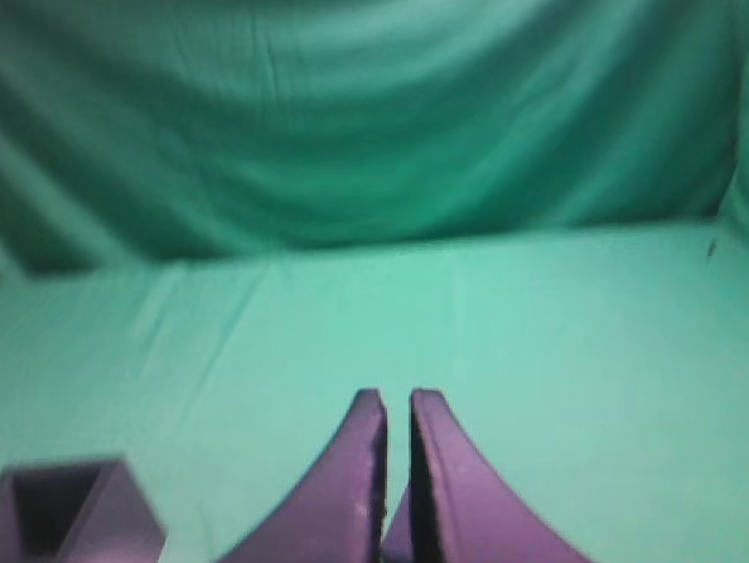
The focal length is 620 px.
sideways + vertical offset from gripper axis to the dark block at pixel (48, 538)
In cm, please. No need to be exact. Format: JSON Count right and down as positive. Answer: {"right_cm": -22, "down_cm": 26}
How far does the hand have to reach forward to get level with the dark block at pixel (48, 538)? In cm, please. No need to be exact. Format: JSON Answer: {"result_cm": 19}
